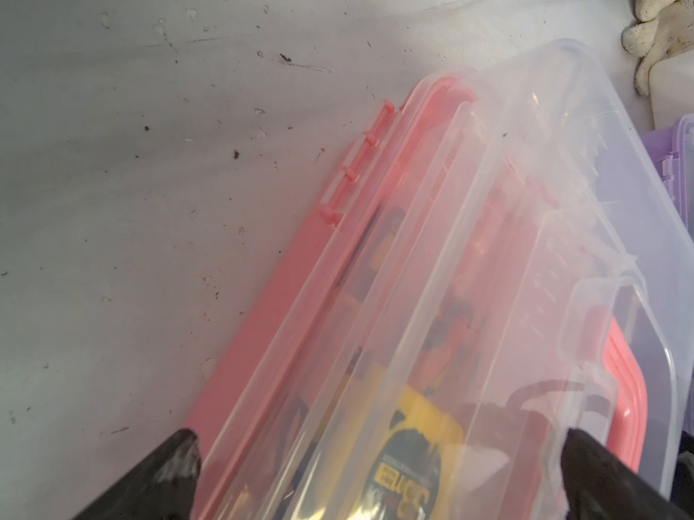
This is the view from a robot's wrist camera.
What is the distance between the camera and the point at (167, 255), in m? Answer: Around 0.164 m
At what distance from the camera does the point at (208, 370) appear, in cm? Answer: Around 17.2 cm
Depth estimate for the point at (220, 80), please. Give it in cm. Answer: Around 17.2 cm
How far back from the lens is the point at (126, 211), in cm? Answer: Around 15.7 cm
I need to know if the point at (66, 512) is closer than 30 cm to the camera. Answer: Yes
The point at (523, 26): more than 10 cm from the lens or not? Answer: Yes
